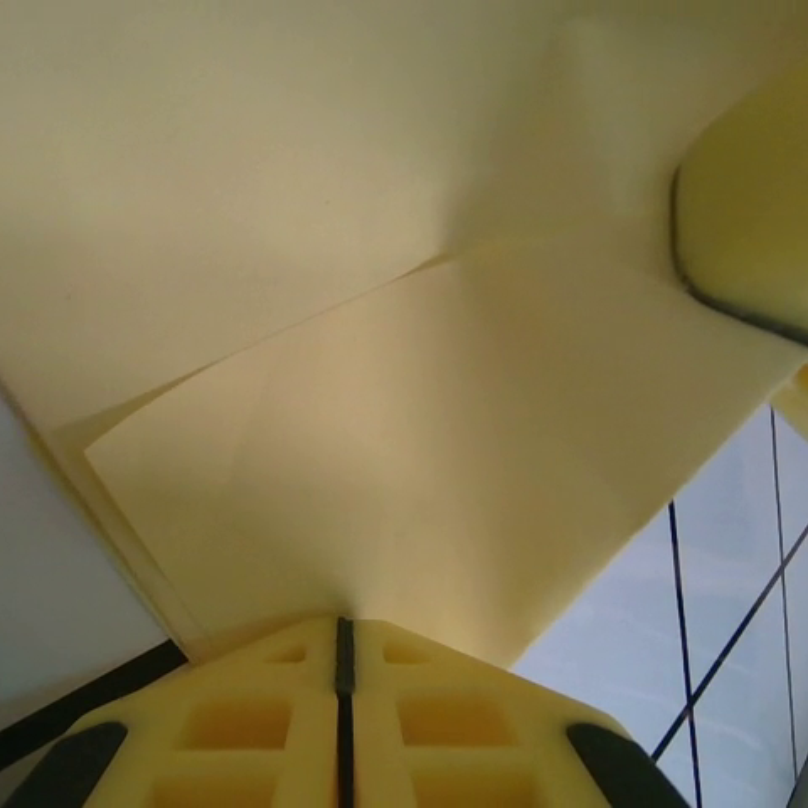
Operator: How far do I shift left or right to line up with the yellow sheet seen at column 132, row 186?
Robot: Left: 2.5 cm.
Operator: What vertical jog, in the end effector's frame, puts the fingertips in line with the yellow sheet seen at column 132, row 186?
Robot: Up: 6.1 cm.
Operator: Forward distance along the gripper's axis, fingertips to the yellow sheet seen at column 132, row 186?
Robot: 1.2 cm.
